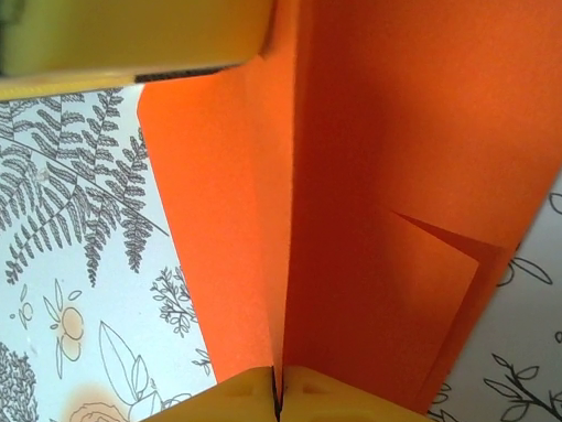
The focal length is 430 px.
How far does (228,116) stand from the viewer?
0.10m

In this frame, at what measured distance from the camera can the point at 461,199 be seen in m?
0.08

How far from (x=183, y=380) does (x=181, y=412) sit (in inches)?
1.83

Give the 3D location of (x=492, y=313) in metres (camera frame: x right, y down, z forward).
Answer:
(0.038, 0.019, 0.078)

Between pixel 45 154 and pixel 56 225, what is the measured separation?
0.077 ft

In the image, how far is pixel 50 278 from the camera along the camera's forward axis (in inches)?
5.47

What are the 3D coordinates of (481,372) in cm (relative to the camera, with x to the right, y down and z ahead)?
(3.7, 3.0, 7.9)

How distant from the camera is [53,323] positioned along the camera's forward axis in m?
0.14

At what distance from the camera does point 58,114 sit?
0.444 ft

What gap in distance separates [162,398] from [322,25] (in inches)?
4.03

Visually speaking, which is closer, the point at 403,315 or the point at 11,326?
the point at 403,315

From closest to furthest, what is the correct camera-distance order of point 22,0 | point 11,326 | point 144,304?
point 22,0, point 144,304, point 11,326

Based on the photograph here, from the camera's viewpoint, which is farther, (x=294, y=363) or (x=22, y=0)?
(x=294, y=363)

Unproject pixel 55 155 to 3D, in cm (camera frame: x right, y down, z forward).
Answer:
(-7.2, -1.8, 13.6)

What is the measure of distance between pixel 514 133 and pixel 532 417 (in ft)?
0.16

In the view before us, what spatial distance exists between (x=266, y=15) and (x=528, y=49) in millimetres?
45

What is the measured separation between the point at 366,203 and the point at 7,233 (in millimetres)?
132

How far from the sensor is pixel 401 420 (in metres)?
0.07

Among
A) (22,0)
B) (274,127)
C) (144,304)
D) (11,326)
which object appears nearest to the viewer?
(22,0)

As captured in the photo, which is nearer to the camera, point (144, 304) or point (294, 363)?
point (294, 363)

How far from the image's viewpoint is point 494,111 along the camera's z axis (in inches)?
3.00

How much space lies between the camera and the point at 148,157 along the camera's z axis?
0.385ft

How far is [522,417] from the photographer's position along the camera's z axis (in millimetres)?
76
